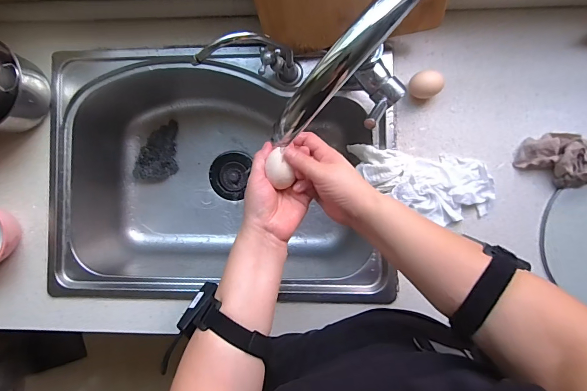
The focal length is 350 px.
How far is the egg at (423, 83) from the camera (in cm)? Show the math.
Edge pixels: (407, 85), (444, 85)
Real span: about 5.8 cm
Span in pixels = 444 - 407 = 37 px
Distance = focal length * real span / span in pixels = 350 * 5.8 / 37 = 54.9 cm
